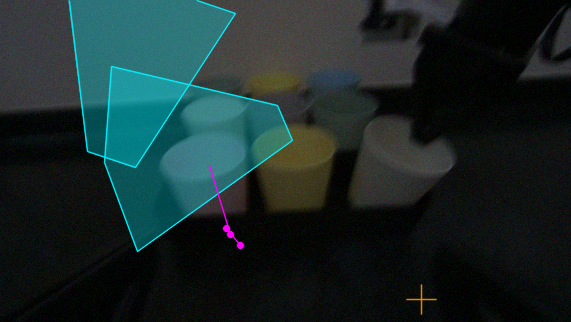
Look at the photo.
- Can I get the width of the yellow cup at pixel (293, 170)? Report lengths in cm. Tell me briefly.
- The real-world width of the yellow cup at pixel (293, 170) is close to 7.0 centimeters.
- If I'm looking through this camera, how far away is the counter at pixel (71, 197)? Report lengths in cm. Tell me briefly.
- Along the camera's viewing axis, the counter at pixel (71, 197) is 37.7 centimeters out.
